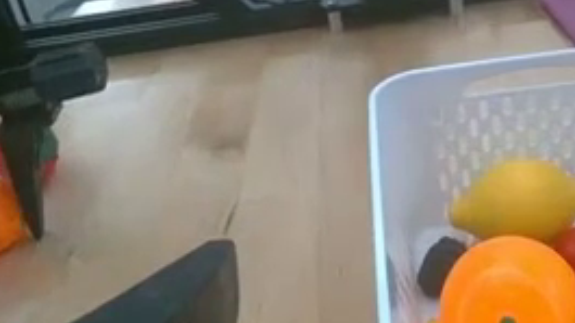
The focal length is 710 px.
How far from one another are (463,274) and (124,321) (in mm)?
203

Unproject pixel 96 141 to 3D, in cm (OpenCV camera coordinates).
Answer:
(-13.3, -1.4, 51.7)

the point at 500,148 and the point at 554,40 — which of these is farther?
the point at 554,40

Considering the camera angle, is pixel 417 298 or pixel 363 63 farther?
pixel 363 63

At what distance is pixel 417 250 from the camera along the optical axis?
34.0 cm

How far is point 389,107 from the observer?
318 millimetres

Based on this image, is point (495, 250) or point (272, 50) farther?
point (272, 50)

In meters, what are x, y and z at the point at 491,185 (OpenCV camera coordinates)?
(0.093, 0.011, 0.315)

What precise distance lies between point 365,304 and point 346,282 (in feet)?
0.062

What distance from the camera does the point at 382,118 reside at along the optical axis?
1.031ft

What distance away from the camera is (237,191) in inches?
16.76

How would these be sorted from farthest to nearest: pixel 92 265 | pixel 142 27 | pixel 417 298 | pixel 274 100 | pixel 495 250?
pixel 142 27
pixel 274 100
pixel 92 265
pixel 417 298
pixel 495 250

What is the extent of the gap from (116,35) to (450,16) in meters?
0.296

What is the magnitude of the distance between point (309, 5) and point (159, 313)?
0.565 m

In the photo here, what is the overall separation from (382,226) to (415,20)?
1.355 feet

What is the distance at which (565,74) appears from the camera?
0.314 m

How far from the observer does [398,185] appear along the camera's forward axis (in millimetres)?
329

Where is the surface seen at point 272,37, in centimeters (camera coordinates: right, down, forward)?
(-1.1, -10.9, 62.7)

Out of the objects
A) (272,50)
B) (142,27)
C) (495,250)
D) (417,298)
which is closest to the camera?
(495,250)

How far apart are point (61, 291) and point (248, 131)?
6.62 inches

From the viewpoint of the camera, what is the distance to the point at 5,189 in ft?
1.387

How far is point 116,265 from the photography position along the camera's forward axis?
385 mm

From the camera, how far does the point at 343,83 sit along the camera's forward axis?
20.63 inches
